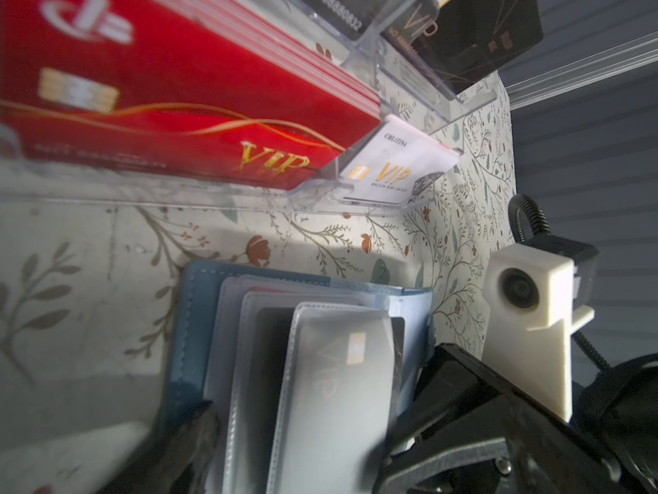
Straight-line distance, the black credit card at [344, 368] to the surface at [105, 185] in cm?

9.3

How much farther from the viewer is the slate-blue card holder at [189, 332] than the surface at [274, 93] in cm?

2.1

Could you estimate how far the surface at [318, 398] is from the camera in cm?

10.3

Depth to the surface at [147, 139], please. (in cm)

8.2

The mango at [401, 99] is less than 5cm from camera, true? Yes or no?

Not found

